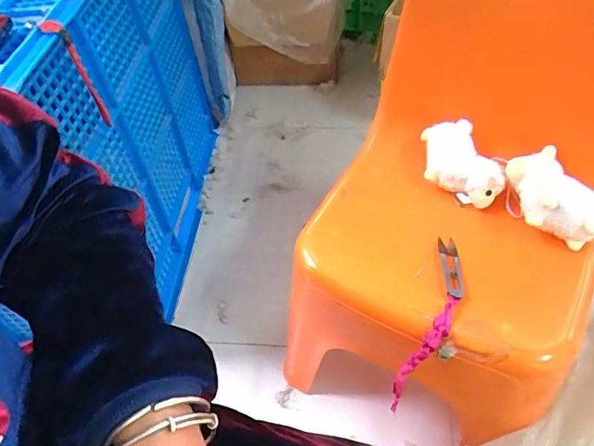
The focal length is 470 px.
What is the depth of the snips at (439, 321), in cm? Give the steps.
Edge pixels: (448, 242), (396, 408)
True size ≈ 19.2 cm
Size in pixels = √((448 - 396)² + (408 - 242)²) = 174 px
Depth = focal length × true size / size in pixels = 470 × 19.2 / 174 = 51.9 cm
